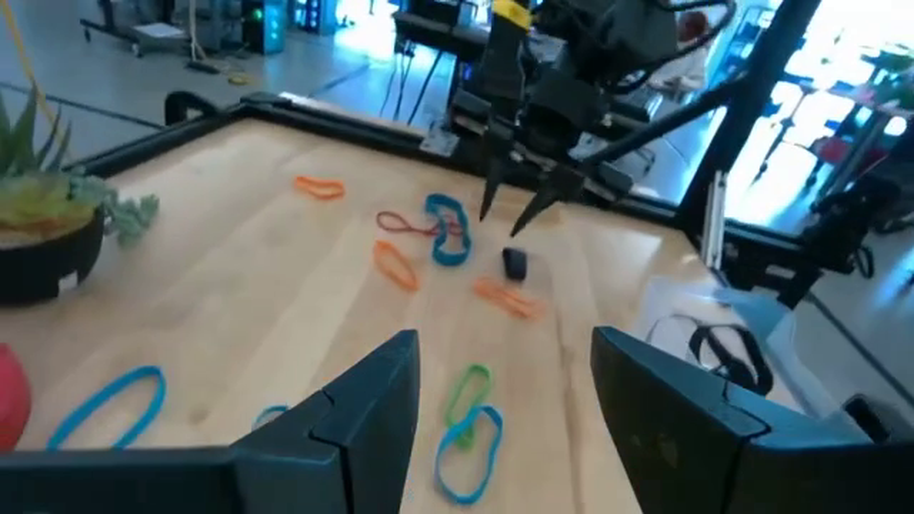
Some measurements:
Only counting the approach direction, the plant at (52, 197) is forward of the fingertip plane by 8 in.
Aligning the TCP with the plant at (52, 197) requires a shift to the left.
